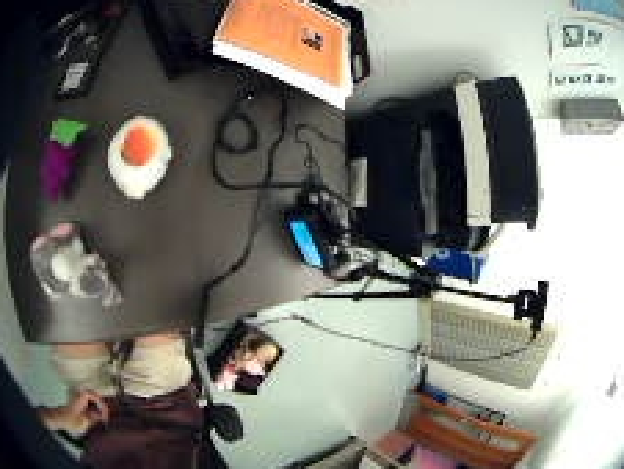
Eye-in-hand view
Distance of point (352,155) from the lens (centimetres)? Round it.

94 centimetres.

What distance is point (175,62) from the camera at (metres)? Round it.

0.26 metres.

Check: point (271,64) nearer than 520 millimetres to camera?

Yes.

